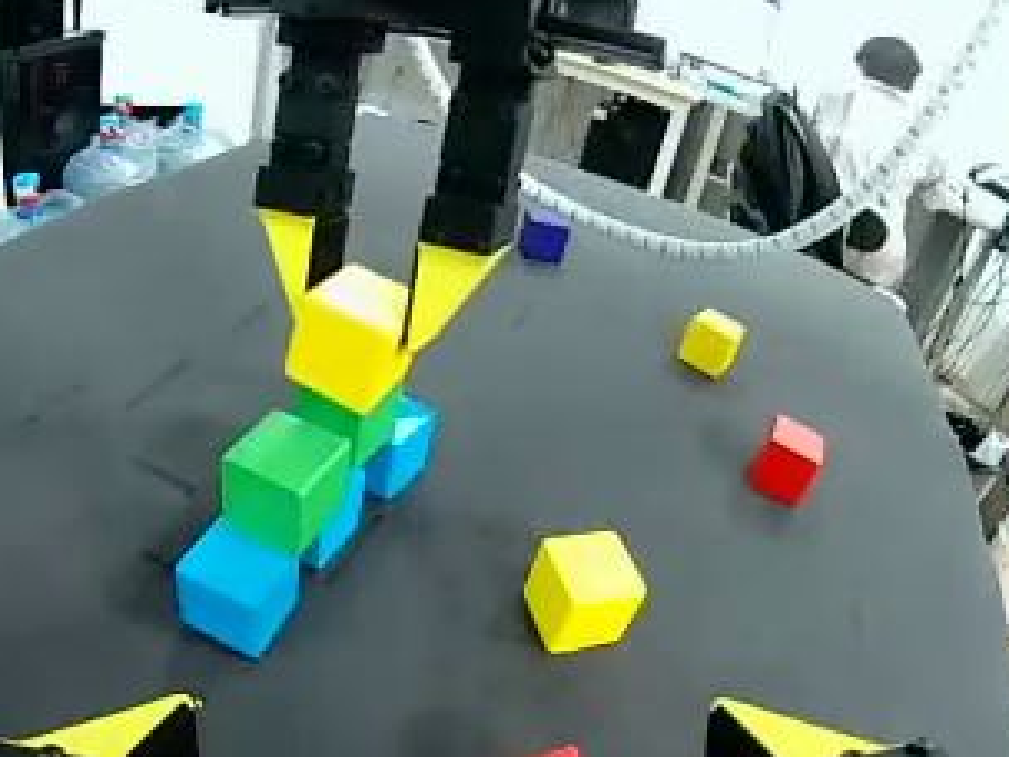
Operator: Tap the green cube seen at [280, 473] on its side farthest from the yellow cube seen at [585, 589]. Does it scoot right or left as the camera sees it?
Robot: right
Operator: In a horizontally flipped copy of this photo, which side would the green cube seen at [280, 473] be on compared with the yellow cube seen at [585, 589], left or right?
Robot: right
